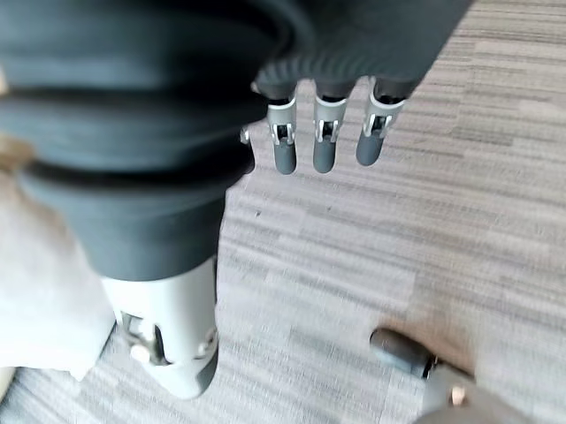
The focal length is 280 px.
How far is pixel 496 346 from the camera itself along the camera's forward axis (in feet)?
1.698

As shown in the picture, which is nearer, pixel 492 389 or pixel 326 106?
pixel 326 106

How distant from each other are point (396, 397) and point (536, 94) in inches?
28.85

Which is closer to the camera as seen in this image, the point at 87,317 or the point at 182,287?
the point at 182,287

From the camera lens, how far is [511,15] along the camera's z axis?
705 mm

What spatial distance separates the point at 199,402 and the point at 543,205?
84.3 centimetres

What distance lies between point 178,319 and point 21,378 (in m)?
1.085

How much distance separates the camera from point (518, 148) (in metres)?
0.606

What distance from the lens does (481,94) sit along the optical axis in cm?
66.5

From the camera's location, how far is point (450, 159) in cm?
63.9

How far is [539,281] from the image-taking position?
0.528m

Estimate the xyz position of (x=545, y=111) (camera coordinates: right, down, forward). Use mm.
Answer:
(613, -255, 612)

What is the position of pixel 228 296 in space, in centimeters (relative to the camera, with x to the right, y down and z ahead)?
(-9.9, 17.4, 69.9)

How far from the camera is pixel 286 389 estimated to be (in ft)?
1.966

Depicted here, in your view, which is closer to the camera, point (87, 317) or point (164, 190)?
point (164, 190)

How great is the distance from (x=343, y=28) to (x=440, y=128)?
0.742 meters

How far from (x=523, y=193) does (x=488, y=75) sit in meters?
0.312

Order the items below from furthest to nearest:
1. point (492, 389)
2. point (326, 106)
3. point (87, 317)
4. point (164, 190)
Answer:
point (87, 317), point (492, 389), point (326, 106), point (164, 190)

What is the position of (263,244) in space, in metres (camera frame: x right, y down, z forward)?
(-0.013, 0.045, 0.713)

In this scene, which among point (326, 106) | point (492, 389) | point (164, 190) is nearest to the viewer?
point (164, 190)

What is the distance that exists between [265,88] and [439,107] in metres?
0.766

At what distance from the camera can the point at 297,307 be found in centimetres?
64.2

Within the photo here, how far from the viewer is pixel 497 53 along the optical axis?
68.5 cm
